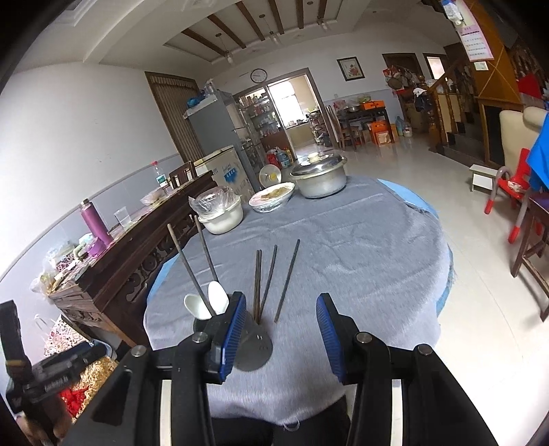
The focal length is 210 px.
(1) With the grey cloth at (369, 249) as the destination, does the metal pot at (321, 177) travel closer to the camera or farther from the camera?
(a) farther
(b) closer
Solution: b
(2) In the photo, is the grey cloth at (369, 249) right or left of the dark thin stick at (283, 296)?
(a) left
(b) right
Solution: b
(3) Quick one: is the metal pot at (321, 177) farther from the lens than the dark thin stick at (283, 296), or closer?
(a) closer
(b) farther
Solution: b
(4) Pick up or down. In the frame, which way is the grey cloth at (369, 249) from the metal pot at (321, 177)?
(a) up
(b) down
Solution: b
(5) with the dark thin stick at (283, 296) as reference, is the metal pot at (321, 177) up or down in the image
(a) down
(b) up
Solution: b
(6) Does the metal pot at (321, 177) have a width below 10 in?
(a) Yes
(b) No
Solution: a
